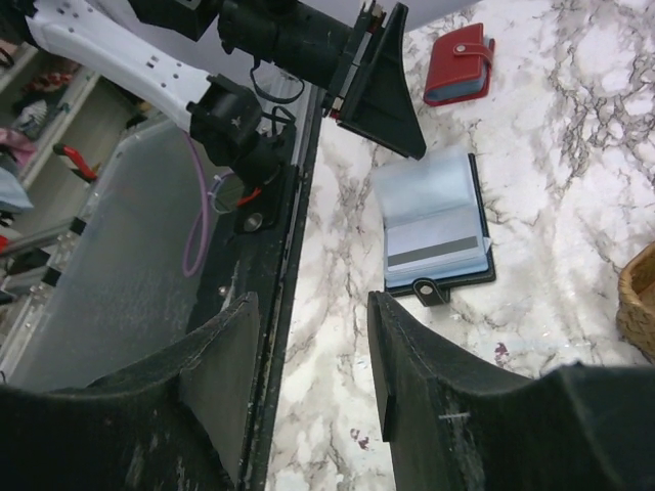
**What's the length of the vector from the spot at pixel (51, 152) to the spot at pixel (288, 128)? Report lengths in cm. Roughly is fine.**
I get 198 cm.

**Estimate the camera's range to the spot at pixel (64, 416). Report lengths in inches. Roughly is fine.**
Depth: 2 in.

